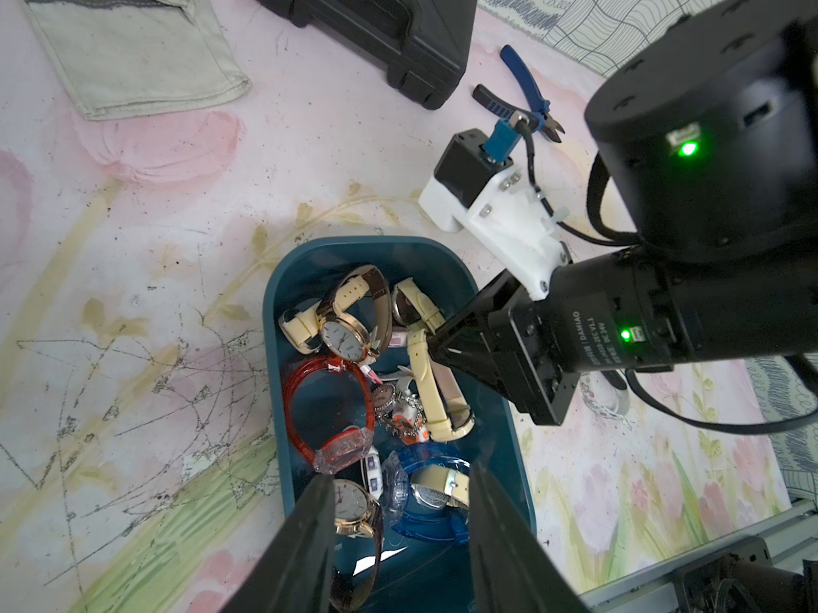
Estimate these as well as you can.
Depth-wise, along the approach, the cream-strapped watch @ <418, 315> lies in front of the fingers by 188 millimeters.
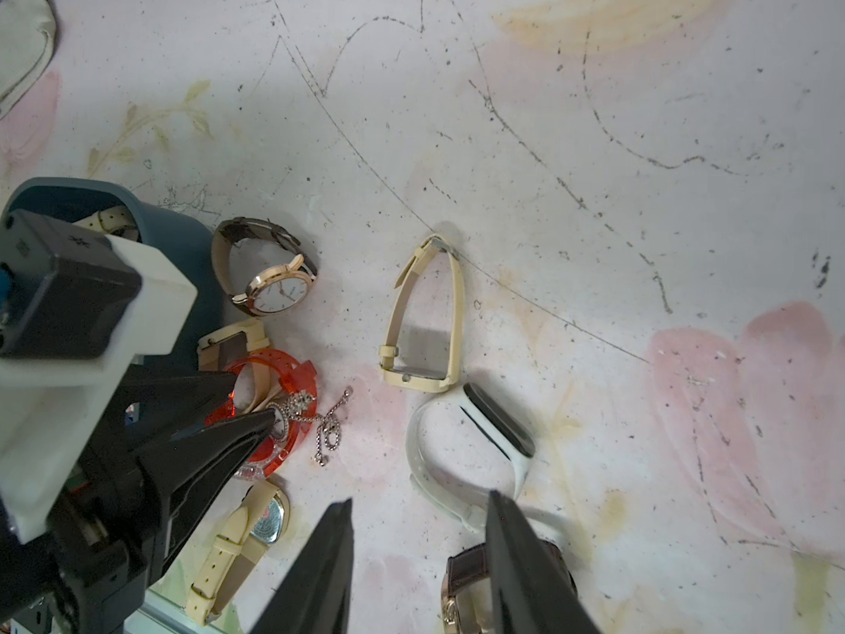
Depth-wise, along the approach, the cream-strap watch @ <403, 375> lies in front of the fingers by 101 millimeters.
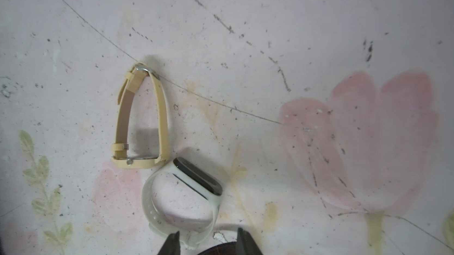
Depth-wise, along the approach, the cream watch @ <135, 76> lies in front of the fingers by 88 millimeters.
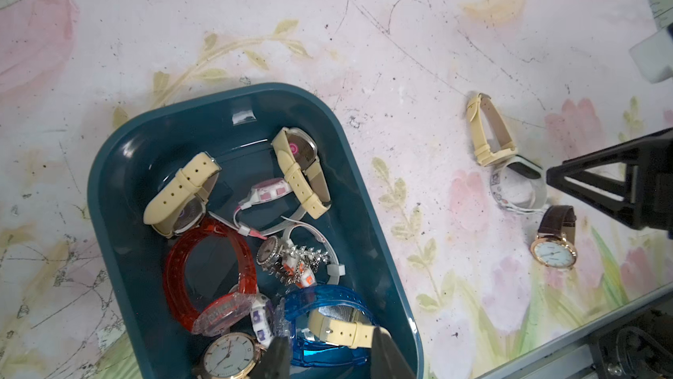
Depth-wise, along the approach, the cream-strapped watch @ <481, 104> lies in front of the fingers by 269 millimeters.
